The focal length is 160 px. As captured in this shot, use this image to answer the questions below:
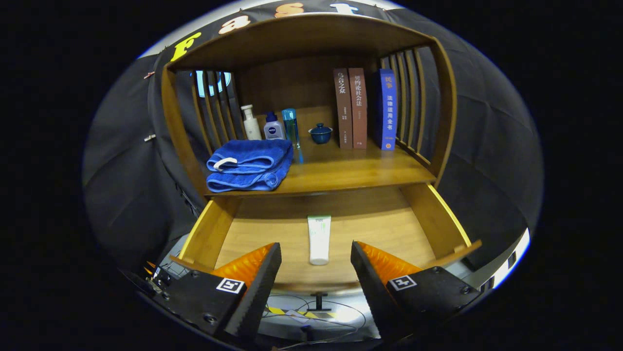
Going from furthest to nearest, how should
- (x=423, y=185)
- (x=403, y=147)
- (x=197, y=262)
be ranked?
(x=403, y=147)
(x=423, y=185)
(x=197, y=262)

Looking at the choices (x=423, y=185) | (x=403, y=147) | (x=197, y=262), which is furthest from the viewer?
(x=403, y=147)

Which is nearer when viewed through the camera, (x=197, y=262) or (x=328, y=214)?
(x=197, y=262)

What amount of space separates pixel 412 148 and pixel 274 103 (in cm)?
50.3

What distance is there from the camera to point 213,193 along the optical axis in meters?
0.31

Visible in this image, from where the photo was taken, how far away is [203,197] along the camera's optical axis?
0.989 ft

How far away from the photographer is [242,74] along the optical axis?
426mm

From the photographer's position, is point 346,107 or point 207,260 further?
point 346,107

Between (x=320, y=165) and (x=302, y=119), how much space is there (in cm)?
28.8

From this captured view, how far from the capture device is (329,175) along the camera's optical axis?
1.142ft

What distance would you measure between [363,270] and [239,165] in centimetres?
31.9

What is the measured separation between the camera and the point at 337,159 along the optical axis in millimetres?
408

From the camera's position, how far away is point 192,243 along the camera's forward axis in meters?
0.22

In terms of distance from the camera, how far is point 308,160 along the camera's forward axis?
42.1 centimetres

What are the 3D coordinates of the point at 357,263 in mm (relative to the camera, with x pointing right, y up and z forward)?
(37, -81, 119)

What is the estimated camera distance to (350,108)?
38.1 cm

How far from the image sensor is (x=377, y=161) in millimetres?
379

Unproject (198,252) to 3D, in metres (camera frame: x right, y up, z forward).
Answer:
(-0.240, -0.168, 0.233)

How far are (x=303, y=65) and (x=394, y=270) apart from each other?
64.8 centimetres

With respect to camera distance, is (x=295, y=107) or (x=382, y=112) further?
(x=295, y=107)

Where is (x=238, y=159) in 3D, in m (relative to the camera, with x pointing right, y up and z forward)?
(-0.175, 0.060, 0.333)

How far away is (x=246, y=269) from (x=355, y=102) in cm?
44.7

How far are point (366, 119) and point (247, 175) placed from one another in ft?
1.14
